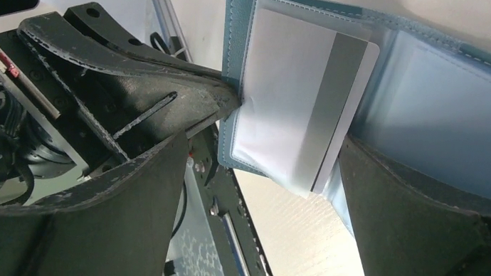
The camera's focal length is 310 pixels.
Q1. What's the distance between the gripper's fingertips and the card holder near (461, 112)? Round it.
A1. around 0.08 metres

